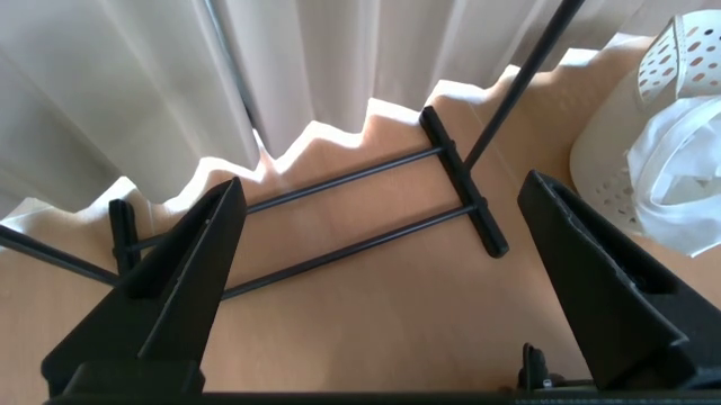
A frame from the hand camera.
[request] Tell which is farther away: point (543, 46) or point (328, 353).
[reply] point (328, 353)
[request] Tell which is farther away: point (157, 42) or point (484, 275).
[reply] point (484, 275)
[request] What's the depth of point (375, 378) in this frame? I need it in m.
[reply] 0.713 meters
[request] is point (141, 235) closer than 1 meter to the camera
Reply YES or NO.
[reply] YES
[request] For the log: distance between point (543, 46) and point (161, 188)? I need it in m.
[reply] 0.760 meters
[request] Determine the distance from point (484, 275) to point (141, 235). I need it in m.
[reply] 0.766 meters
